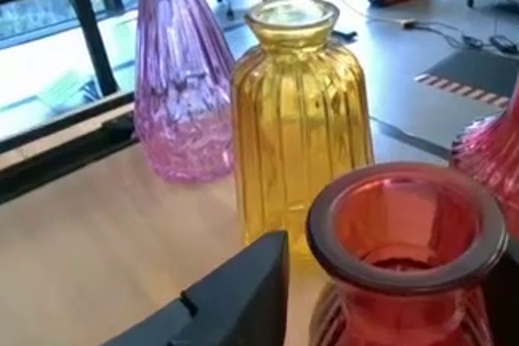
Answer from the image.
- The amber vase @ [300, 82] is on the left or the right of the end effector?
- Easy: left.
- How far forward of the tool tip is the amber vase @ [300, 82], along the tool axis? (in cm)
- 9.7 centimeters in the pointing direction.
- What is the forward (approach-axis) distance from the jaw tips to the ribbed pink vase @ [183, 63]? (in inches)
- Around 6.9 inches to go.
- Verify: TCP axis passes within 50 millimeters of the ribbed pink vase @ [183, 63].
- No
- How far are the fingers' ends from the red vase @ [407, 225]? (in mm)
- 8 millimeters in a straight line.
